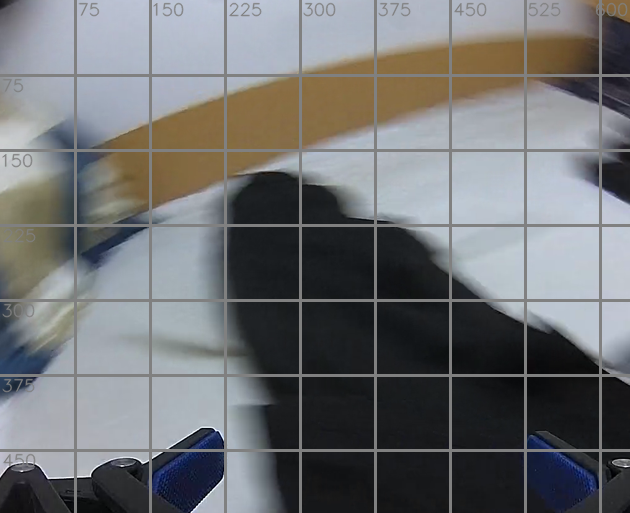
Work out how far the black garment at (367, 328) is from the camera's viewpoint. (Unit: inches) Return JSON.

{"estimate_in": 16}

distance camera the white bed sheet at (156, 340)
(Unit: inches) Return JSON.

{"estimate_in": 22}

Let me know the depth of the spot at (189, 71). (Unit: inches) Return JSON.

{"estimate_in": 44}

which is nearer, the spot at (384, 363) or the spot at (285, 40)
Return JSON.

{"estimate": "spot at (384, 363)"}

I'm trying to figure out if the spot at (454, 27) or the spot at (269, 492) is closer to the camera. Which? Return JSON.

{"estimate": "spot at (269, 492)"}

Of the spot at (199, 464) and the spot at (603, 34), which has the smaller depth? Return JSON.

{"estimate": "spot at (199, 464)"}

